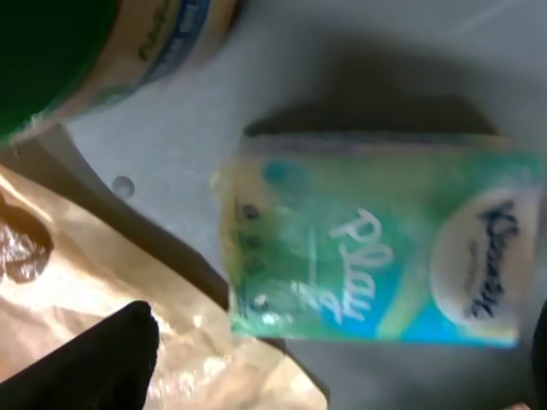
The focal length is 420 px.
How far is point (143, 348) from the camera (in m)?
0.09
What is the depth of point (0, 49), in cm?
3.9
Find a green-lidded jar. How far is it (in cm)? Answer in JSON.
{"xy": [63, 27], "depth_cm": 4.4}
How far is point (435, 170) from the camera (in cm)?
8.9
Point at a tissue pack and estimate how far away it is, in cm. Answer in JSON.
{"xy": [384, 238], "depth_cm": 9.2}
